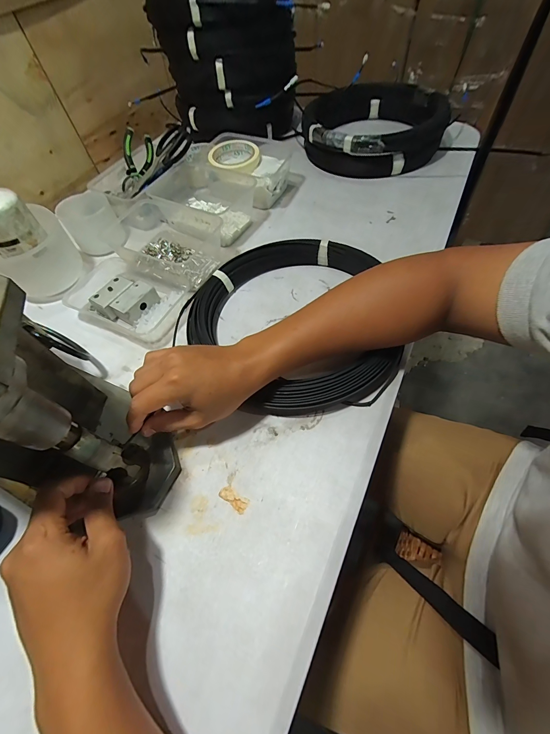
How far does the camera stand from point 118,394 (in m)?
0.388

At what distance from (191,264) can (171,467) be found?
0.341 meters

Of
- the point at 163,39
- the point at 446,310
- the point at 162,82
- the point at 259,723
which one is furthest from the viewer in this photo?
the point at 162,82

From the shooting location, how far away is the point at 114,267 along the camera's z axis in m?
0.511

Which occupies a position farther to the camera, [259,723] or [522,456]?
[522,456]

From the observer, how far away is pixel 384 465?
46.0cm

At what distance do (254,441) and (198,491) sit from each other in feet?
0.262

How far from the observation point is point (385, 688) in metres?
0.333

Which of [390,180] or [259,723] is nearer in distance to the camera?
[259,723]

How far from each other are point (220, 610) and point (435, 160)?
80.1cm

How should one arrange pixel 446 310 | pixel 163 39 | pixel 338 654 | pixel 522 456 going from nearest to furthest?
pixel 446 310 < pixel 338 654 < pixel 522 456 < pixel 163 39

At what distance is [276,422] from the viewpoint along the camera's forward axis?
0.364 m

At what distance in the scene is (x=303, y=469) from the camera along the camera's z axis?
1.083ft

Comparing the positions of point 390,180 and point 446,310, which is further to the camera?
point 390,180

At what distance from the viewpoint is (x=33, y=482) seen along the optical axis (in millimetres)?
335

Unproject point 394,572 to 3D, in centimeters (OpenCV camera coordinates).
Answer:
(16.8, 28.7, 42.5)

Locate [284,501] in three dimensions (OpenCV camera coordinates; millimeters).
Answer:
(10, 139, 314)

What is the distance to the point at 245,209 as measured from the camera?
0.617 metres

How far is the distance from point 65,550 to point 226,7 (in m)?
0.792

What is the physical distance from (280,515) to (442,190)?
64.3 centimetres

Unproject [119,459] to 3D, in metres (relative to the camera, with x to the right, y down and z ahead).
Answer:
(-0.145, 0.086, 0.282)

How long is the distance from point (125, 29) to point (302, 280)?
0.826 m

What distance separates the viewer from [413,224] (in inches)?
21.23
